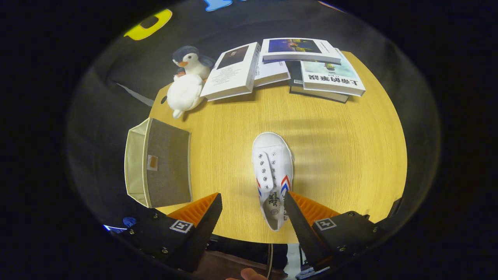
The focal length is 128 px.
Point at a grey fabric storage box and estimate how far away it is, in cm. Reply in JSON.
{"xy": [159, 168], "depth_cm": 27.9}
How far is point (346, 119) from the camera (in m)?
0.263
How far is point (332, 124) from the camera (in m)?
0.276
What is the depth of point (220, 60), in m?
0.375
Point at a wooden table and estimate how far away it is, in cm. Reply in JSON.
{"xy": [342, 155], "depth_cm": 25.3}
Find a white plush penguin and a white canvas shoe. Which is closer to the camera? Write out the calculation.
White plush penguin: at (186, 81), depth ≈ 34.4 cm
White canvas shoe: at (272, 175), depth ≈ 24.7 cm
Compare the depths: 24.7 < 34.4
Closer to the camera: white canvas shoe
